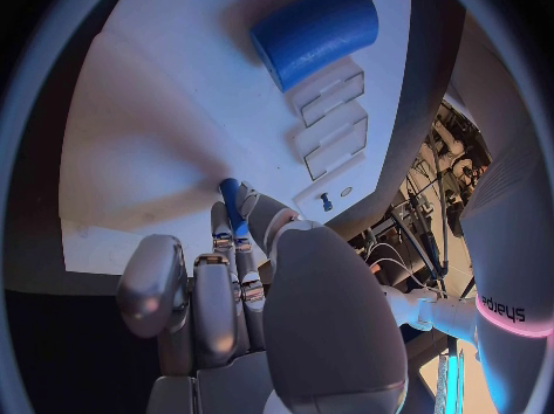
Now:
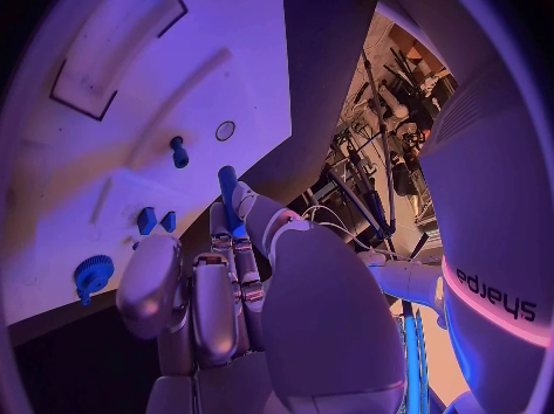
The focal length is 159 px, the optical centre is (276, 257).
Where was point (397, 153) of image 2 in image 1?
[454, 192]
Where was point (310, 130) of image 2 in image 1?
[386, 187]
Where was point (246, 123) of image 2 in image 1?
[355, 187]
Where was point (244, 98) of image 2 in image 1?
[360, 175]
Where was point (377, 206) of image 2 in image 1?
[432, 247]
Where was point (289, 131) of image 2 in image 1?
[374, 188]
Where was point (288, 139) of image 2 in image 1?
[371, 194]
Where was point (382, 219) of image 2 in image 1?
[436, 260]
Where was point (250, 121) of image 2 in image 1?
[357, 185]
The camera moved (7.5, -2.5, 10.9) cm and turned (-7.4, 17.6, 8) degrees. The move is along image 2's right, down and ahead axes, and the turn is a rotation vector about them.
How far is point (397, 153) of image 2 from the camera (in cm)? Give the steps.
Same point in image 1: (454, 192)
Lens distortion: too large to triangulate
Depth by eye ≈ 199.2 cm
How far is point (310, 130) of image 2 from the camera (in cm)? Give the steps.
Same point in image 1: (386, 187)
Lens distortion: too large to triangulate
Depth by eye ≈ 25.2 cm
